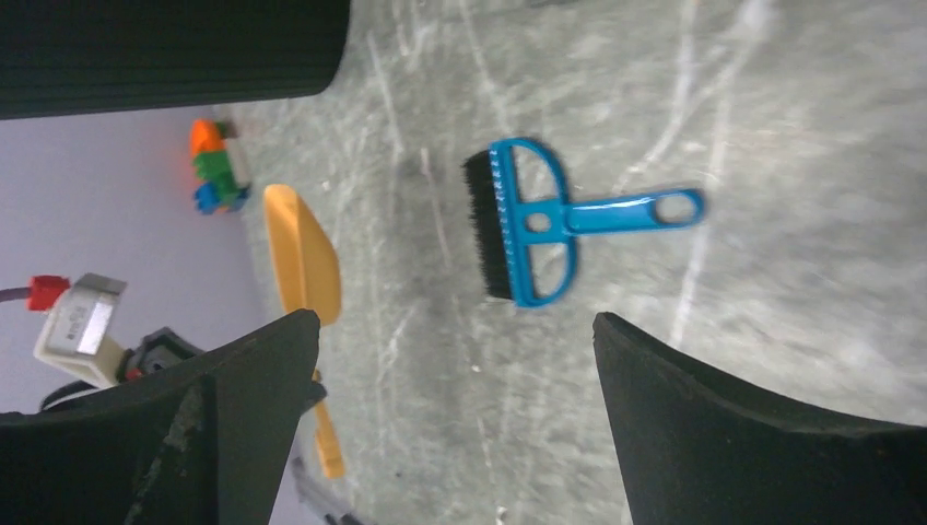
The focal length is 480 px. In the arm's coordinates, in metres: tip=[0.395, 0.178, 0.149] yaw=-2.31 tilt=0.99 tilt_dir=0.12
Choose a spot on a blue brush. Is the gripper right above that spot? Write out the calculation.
Blue brush: at (625, 213)
Spot straight below the gripper: (668, 246)
Offset right in the picture ≈ -0.023 m
Offset up in the picture ≈ 0.013 m
Picture right, in the arm's axes = (cos(yaw), sin(yaw)) = (cos(-2.31), sin(-2.31)) = (-0.674, -0.739)
Picture up, in the arm's axes = (-sin(yaw), cos(yaw)) = (0.739, -0.674)
Move = offset right × picture right + offset up × picture up = -0.023 × (-0.674, -0.739) + 0.013 × (0.739, -0.674) = (0.025, 0.008) m
Target = tip + move = (0.395, 0.178) + (0.025, 0.008) = (0.420, 0.186) m
Distance to move = √(0.025² + 0.008²) = 0.026 m
Lined up (within 0.02 m)? 0.026 ≥ 0.02, so no
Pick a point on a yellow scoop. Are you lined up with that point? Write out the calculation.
Yellow scoop: at (304, 256)
Spot straight below the gripper: (668, 246)
Offset right in the picture ≈ -0.183 m
Offset up in the picture ≈ -0.025 m
Picture right, in the arm's axes = (cos(yaw), sin(yaw)) = (cos(-2.31), sin(-2.31)) = (-0.674, -0.739)
Picture up, in the arm's axes = (-sin(yaw), cos(yaw)) = (0.739, -0.674)
Move = offset right × picture right + offset up × picture up = -0.183 × (-0.674, -0.739) + (-0.025) × (0.739, -0.674) = (0.105, 0.152) m
Target = tip + move = (0.395, 0.178) + (0.105, 0.152) = (0.500, 0.330) m
Distance to move = √(0.105² + 0.152²) = 0.185 m
Lined up (within 0.02 m)? 0.185 ≥ 0.02, so no
